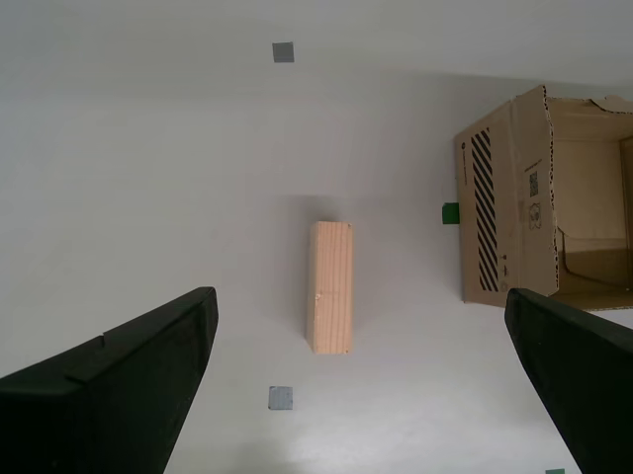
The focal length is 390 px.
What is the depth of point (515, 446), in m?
0.446
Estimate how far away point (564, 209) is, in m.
0.471
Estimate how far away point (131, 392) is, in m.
0.068
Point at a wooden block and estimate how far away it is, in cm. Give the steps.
Pixel: (330, 300)
Opposite edges: (330, 222), (330, 353)
Size in pixels = 353 − 222 = 131 px
Actual size ≈ 12.2 cm
Distance = focal length × actual size / size in pixels = 390 × 12.2 / 131 = 36.3 cm
